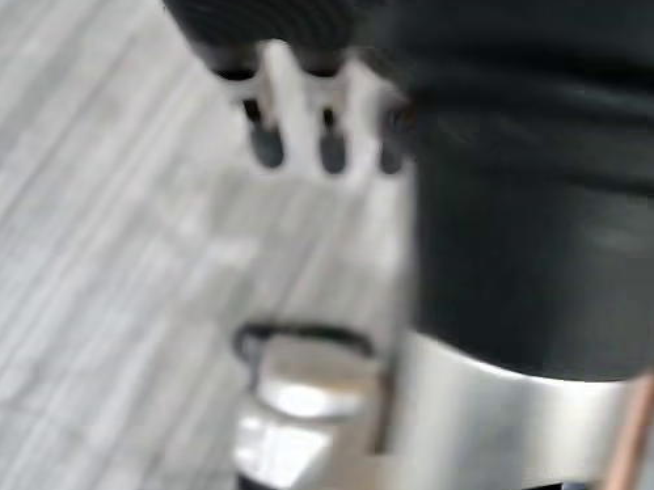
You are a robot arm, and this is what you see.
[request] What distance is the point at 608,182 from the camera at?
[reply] approx. 6.4 cm
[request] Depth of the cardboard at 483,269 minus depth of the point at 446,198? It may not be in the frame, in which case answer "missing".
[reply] missing
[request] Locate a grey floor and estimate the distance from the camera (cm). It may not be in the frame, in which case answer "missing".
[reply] 33,185, 51.4 cm
